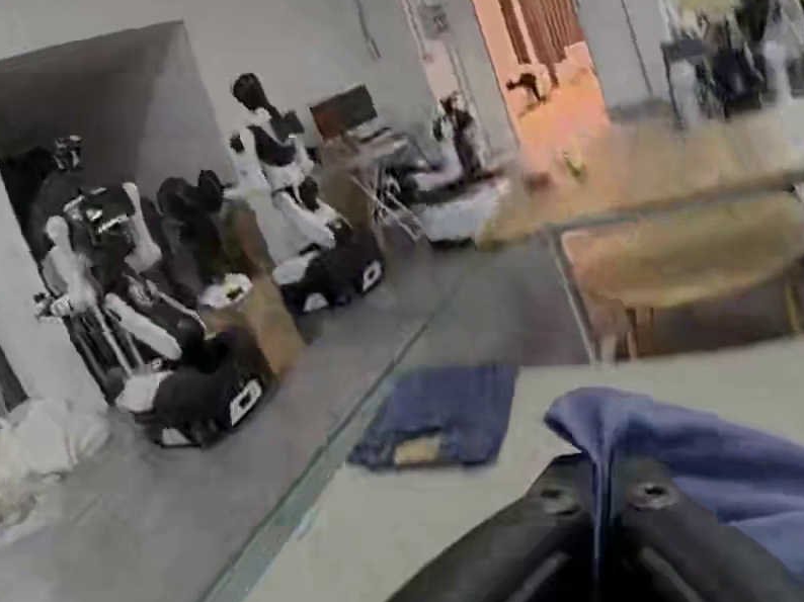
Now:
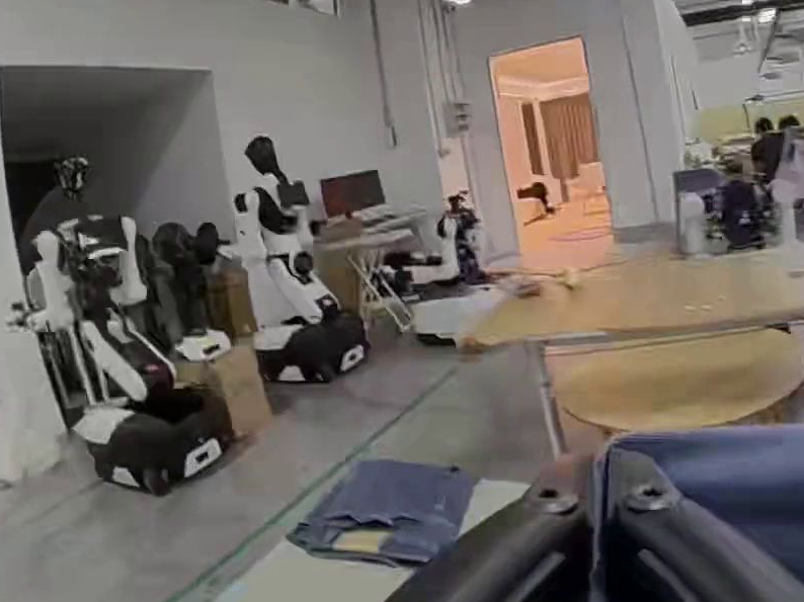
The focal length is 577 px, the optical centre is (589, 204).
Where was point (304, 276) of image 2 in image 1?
[311, 204]
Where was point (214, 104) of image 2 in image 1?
[192, 51]
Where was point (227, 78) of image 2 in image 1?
[200, 23]
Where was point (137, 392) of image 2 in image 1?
[170, 351]
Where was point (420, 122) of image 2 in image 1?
[399, 31]
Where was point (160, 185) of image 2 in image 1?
[154, 142]
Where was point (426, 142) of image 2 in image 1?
[408, 49]
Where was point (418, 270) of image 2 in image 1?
[422, 177]
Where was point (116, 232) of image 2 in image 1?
[121, 199]
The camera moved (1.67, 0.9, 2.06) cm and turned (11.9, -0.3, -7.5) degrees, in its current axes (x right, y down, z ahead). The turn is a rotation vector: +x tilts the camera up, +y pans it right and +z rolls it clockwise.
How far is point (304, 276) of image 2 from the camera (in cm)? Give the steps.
Same point in image 1: (311, 204)
Lens distortion: too large to triangulate
Depth ≈ 334.5 cm
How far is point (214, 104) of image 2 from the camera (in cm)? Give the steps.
Same point in image 1: (192, 51)
Lens distortion: too large to triangulate
Depth ≈ 408.7 cm
